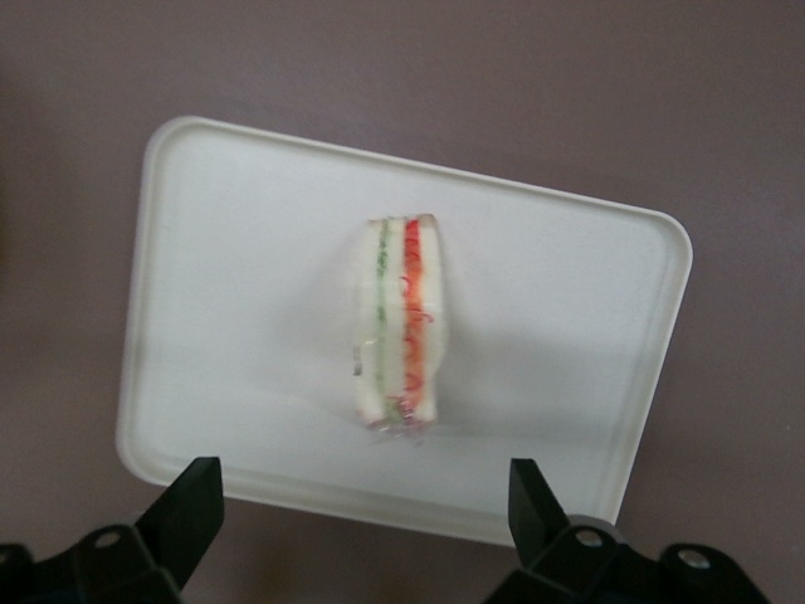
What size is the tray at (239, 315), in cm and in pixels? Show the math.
Physical size ~ 38.9 cm
Opposite edges: (131, 291), (652, 398)
Apparent size = sqrt((652 - 131)**2 + (398 - 291)**2) = 532 px
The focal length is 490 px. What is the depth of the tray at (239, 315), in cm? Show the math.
Depth = focal length * physical size / apparent size = 490 * 38.9 / 532 = 35.8 cm
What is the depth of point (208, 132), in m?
0.33
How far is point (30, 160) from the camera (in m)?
0.33
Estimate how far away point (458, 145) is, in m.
0.33
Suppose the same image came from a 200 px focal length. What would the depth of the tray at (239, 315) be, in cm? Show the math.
Depth = focal length * physical size / apparent size = 200 * 38.9 / 532 = 14.6 cm
